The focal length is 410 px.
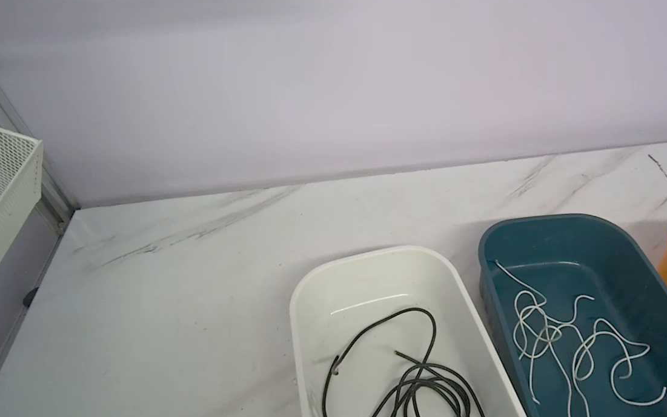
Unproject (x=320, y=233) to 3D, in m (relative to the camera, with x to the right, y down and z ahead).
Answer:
(-0.014, 0.032, 0.529)

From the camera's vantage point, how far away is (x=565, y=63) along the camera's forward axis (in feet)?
1.770

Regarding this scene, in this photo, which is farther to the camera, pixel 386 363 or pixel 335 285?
pixel 335 285

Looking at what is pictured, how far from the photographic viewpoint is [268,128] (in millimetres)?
588

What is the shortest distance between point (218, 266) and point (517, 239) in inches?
13.79

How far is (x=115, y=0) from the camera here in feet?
1.599

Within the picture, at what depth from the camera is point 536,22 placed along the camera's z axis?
0.506 metres

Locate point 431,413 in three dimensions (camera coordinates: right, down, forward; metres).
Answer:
(0.089, 0.175, 0.352)

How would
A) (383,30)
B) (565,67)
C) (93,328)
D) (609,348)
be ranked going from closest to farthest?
(609,348), (93,328), (383,30), (565,67)

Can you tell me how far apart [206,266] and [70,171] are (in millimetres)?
260

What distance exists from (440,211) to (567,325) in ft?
0.679

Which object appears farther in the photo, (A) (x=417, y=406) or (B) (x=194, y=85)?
(B) (x=194, y=85)

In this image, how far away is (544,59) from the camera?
0.536 meters

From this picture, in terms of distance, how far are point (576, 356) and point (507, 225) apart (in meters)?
0.140

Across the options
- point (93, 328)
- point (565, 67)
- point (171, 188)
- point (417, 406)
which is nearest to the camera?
point (417, 406)

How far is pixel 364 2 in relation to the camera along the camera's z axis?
48.9 cm

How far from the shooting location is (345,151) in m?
0.615

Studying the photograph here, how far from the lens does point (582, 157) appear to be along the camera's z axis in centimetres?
58.4

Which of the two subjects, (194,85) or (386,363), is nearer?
(386,363)

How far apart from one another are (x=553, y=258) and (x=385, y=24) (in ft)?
1.069

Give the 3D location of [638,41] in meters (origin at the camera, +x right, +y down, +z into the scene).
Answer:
(0.412, -0.209, 0.523)

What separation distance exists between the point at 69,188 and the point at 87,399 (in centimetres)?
33.1

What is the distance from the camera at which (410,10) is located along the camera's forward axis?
495 mm
